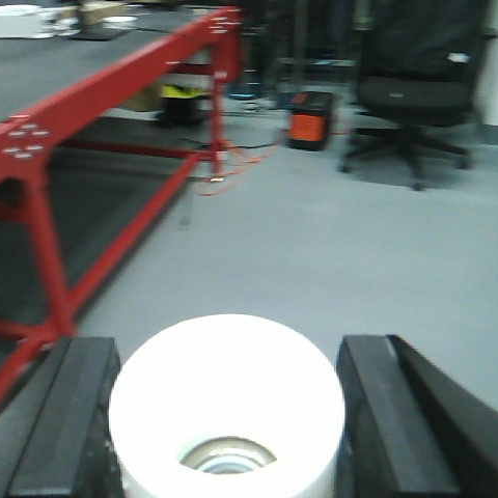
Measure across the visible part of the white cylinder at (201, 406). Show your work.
Real size ≈ 4.3 cm
Edges: (110, 406), (343, 406)
Size in the image = 343 - 110 = 233 px
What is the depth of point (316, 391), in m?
0.098
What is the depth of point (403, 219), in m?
2.220
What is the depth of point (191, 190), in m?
2.523
